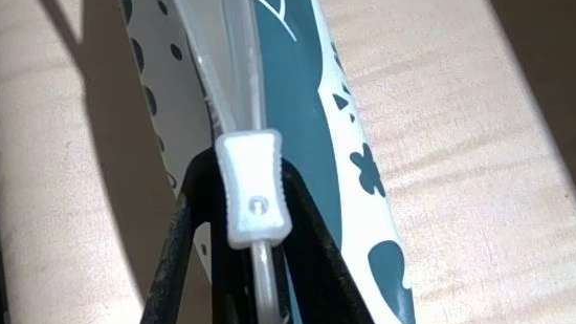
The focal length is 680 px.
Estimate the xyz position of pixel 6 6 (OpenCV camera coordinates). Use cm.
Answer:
(-11.4, -6.3, 26.2)

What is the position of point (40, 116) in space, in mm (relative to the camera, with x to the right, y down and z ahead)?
(-95, -17, 247)

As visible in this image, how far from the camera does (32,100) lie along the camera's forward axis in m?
0.249

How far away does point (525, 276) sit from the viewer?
9.45 inches

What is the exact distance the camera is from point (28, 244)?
0.232m

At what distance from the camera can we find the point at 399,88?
0.872 feet

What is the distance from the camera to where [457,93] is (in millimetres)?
269

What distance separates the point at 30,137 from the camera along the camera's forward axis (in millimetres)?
244

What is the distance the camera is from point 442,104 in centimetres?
26.6

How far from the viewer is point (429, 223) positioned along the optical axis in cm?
24.2

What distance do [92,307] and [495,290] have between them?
13.5 centimetres

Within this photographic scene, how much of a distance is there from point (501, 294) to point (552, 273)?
0.021 meters

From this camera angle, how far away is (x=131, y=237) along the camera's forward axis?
234 millimetres

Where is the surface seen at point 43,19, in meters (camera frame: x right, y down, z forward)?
(-0.098, -0.057, 0.262)

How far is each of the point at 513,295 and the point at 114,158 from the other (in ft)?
0.478
